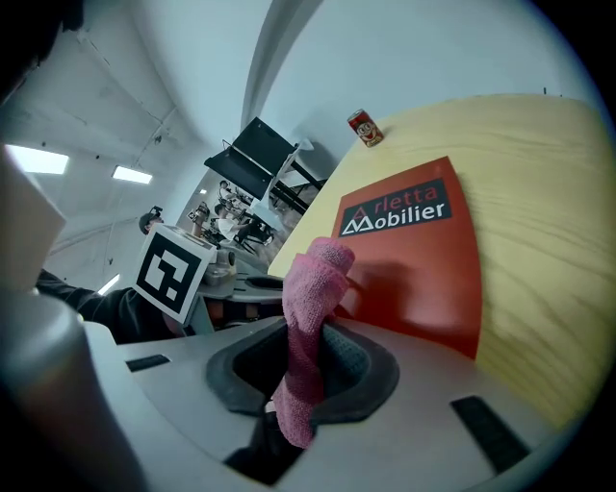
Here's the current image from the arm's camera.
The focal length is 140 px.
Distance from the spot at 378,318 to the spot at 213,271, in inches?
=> 6 in.
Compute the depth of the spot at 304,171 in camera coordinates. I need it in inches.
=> 63 in.
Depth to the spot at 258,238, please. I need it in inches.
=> 113 in.
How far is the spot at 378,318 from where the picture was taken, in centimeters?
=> 11 cm.
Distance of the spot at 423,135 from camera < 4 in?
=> No.
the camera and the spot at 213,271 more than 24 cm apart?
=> No.
